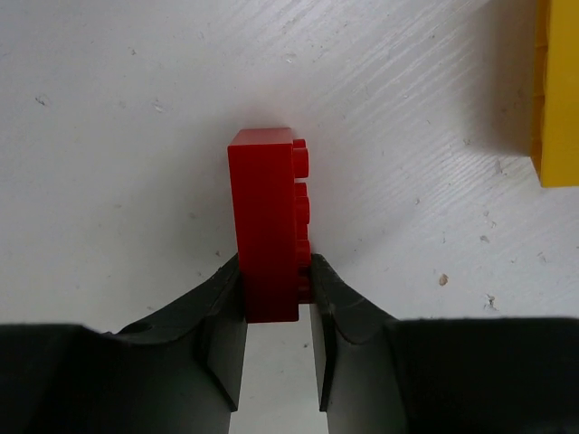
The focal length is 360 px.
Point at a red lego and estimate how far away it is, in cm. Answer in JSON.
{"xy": [268, 160], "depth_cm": 10.4}
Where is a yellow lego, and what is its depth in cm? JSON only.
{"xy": [555, 90], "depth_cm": 9.8}
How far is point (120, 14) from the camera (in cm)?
11.5
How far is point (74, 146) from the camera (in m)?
0.131
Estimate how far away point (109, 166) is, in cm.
13.5
